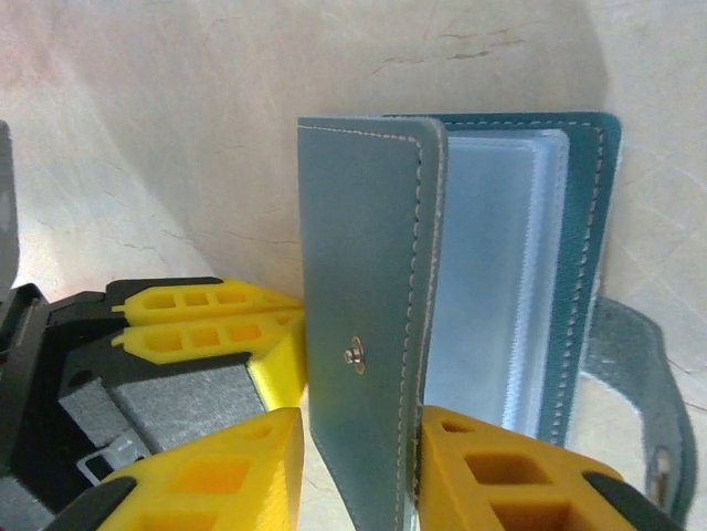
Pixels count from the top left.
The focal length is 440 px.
estimated depth of pixel 250,491 = 6.1 cm
pixel 439,156-to-pixel 246,197 depth gap = 9.9 cm
proximity winner pixel 698,346 vs pixel 43,186 = pixel 698,346
pixel 642,386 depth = 10.2 cm
